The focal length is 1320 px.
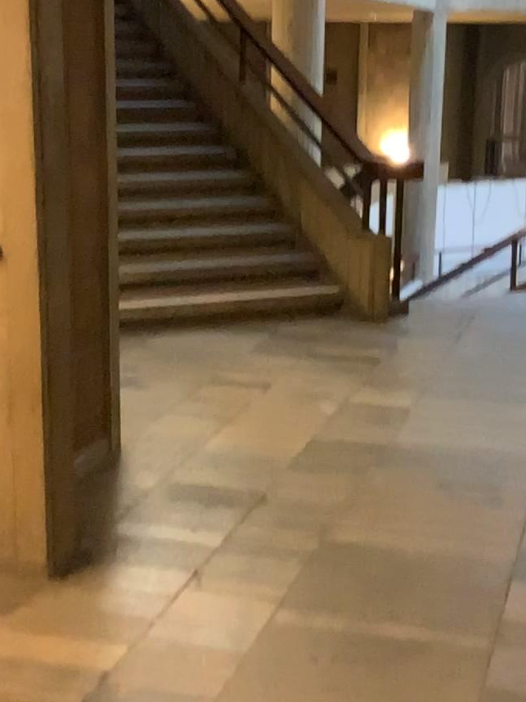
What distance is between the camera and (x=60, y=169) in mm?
3735

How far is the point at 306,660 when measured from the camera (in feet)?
11.3

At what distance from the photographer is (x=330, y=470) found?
499 cm

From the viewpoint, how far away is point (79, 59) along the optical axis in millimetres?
3753

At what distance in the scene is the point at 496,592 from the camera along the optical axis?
3889 millimetres

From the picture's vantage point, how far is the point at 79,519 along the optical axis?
400 cm

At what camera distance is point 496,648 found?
11.6 feet
